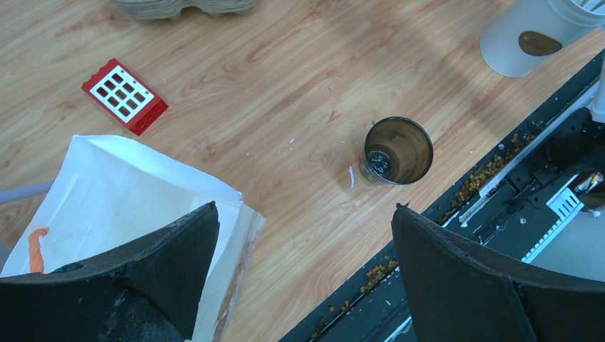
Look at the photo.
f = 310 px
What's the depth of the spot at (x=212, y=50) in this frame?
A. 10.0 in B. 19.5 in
B
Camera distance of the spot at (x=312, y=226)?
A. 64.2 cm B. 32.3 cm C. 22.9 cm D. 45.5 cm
D
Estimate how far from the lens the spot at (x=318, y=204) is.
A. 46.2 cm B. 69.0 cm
A
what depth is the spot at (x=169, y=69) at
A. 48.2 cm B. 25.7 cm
A
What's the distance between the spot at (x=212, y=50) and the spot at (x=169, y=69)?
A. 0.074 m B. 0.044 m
A
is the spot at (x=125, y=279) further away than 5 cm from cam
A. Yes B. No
A
